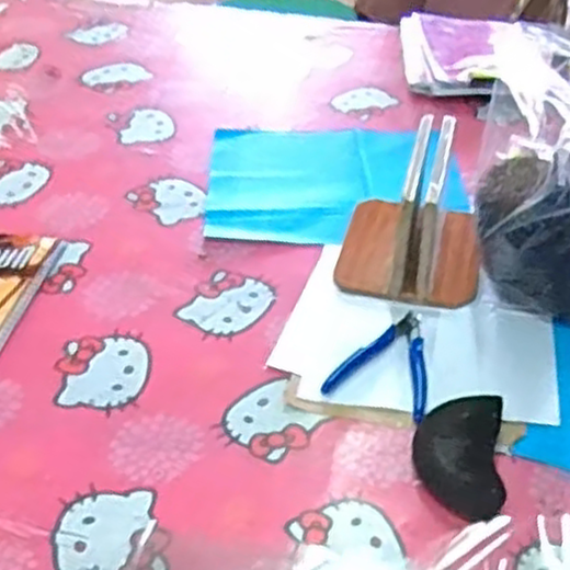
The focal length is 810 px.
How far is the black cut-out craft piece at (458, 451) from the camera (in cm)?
61.5
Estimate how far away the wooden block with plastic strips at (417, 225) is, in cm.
76.7
